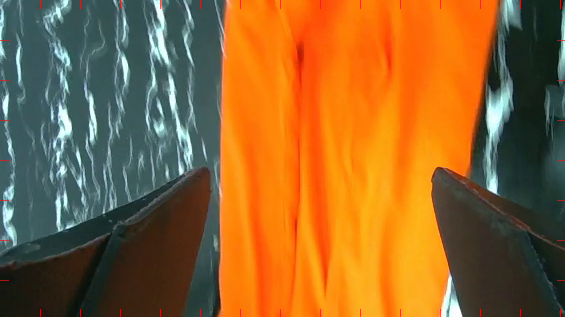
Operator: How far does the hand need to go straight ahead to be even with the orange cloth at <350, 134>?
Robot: 116 mm
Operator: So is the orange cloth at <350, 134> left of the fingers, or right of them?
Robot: Right
